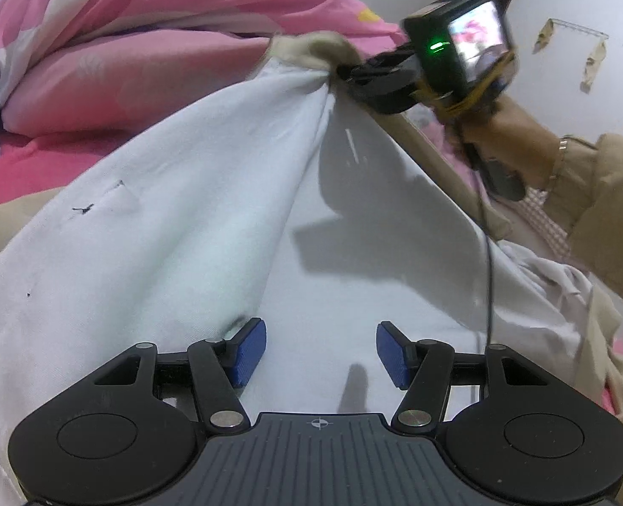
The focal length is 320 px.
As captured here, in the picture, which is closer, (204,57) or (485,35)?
(485,35)

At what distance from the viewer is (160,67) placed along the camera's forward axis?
0.238 metres

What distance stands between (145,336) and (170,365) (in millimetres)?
37

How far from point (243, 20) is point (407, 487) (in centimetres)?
37.6

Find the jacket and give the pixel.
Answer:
(184, 237)

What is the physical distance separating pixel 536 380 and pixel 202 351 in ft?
0.333

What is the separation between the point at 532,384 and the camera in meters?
0.069

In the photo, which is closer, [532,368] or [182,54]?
[532,368]

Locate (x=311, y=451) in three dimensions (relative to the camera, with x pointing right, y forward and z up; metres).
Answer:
(0.000, 0.053, -0.039)

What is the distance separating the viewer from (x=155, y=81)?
24.5 centimetres

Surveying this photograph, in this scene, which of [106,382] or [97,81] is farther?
[97,81]

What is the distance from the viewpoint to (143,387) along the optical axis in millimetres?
69

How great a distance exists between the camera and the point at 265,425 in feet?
0.199

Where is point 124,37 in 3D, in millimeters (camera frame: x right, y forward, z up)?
(-180, 207, 203)

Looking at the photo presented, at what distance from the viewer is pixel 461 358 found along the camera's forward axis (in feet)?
0.298

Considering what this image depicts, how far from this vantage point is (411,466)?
0.154 feet

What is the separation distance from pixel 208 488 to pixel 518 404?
70 mm

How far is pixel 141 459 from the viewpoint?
46 millimetres
